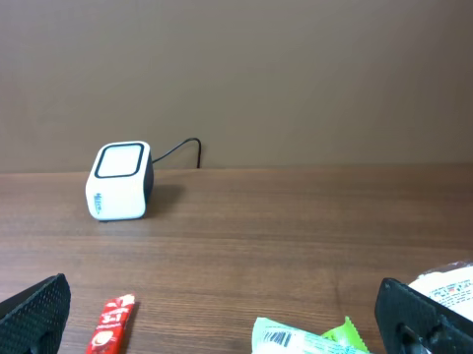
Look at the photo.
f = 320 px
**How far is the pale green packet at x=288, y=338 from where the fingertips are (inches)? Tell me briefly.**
The distance separating the pale green packet at x=288, y=338 from the fingertips is 6 inches.

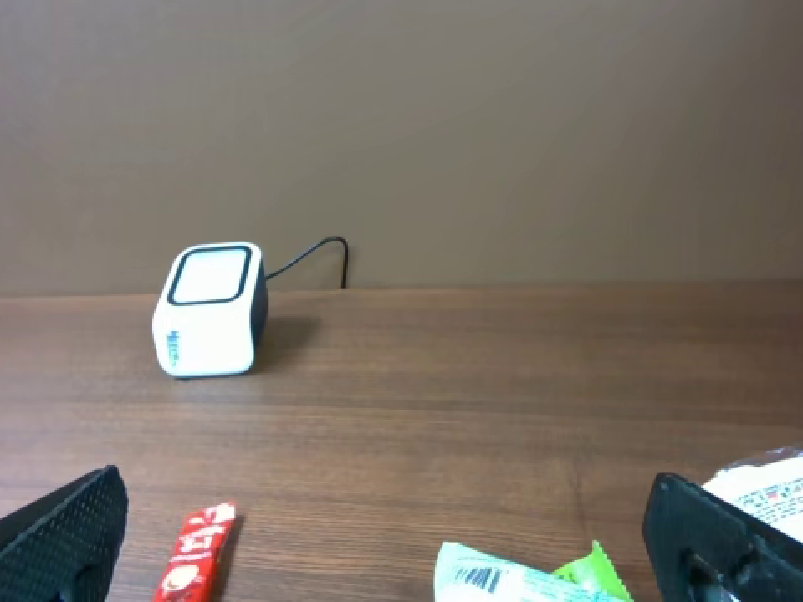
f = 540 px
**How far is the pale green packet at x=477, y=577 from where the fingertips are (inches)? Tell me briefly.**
The distance separating the pale green packet at x=477, y=577 from the fingertips is 7 inches.

